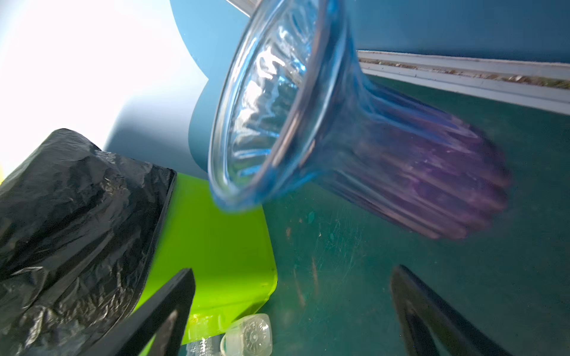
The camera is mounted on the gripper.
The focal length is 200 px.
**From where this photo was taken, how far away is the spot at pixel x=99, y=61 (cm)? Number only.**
39.2

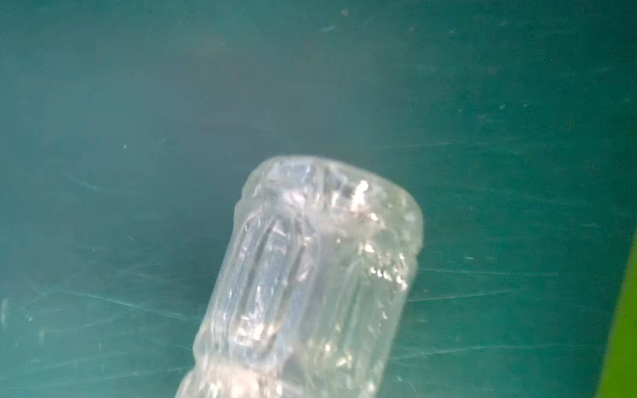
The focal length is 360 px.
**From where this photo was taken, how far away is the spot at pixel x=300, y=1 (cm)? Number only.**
17.4

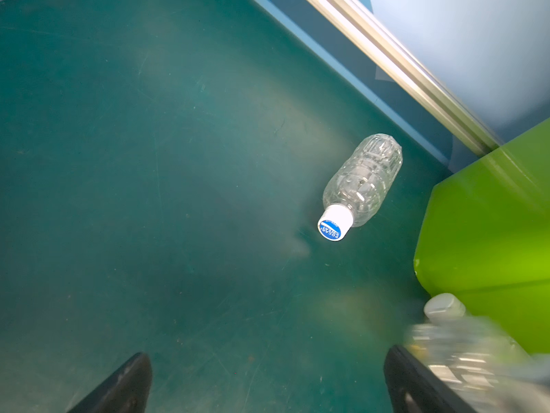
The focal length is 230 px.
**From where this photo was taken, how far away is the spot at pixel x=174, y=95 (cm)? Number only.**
24.6

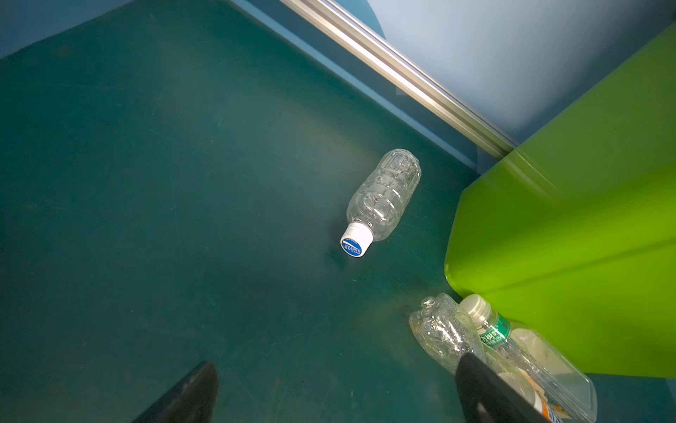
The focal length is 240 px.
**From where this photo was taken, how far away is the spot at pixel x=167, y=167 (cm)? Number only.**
23.1

